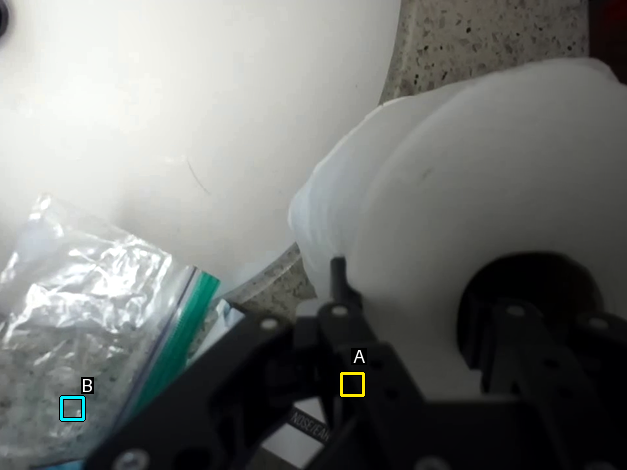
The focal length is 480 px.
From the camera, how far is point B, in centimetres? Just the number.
24.9
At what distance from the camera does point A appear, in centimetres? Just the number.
9.2
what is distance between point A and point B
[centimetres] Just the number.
21.5
